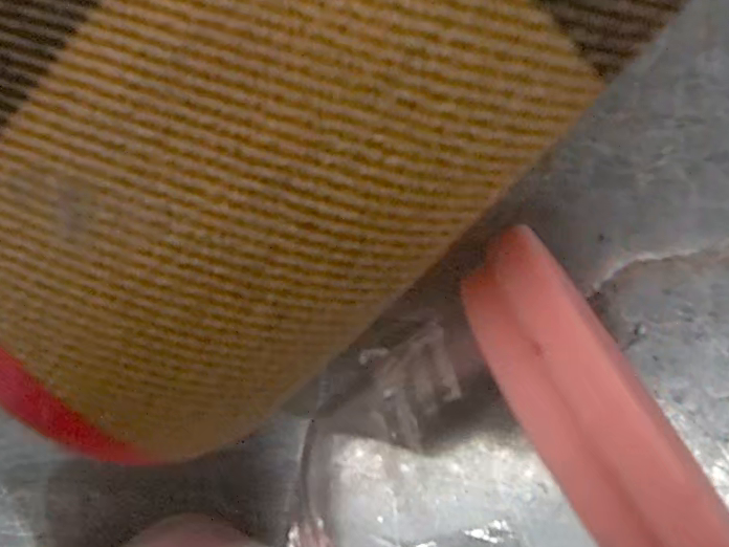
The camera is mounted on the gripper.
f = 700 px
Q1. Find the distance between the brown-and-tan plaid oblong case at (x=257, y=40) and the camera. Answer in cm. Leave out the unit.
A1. 5.5

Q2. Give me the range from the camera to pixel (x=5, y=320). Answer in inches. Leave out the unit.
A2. 2.7

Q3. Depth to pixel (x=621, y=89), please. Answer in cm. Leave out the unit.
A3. 9.2

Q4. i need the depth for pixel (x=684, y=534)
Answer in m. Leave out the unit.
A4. 0.066

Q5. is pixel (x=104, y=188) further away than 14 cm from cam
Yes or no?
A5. No.

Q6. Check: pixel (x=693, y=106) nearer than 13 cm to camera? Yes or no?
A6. Yes.

